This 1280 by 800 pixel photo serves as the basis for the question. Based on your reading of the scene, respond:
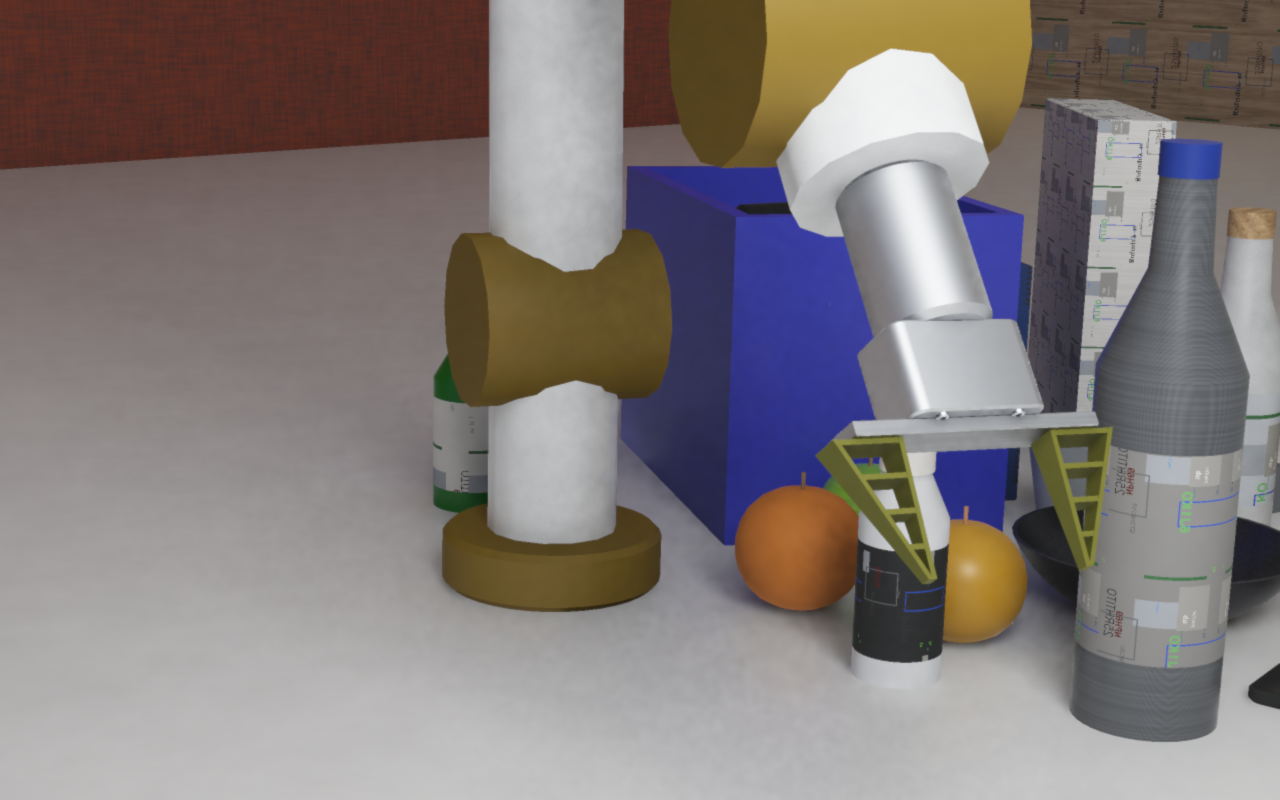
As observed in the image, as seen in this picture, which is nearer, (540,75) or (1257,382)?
(540,75)

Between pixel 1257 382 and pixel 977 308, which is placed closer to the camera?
pixel 977 308

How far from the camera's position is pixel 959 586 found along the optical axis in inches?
44.67

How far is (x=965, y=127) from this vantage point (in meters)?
0.770

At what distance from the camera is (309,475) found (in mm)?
1495

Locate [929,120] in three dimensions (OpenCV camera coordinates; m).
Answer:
(0.109, -0.105, 0.760)

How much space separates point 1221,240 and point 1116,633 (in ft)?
6.467

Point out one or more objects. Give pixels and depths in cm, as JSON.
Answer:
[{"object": "bottle", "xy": [897, 597], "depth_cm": 108.3}]

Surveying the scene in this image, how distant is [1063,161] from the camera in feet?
5.061

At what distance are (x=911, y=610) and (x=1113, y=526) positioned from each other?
0.124 m

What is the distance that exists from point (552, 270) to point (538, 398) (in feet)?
0.255

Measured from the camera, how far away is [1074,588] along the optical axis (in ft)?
3.904

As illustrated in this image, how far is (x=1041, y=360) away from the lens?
63.31 inches

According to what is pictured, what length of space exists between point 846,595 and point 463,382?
270 mm

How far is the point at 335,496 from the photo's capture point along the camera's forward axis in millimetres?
1441

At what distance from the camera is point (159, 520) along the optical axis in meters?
1.371

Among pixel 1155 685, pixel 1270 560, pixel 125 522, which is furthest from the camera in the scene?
pixel 125 522

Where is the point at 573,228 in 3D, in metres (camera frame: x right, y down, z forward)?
(-0.039, -0.100, 1.183)
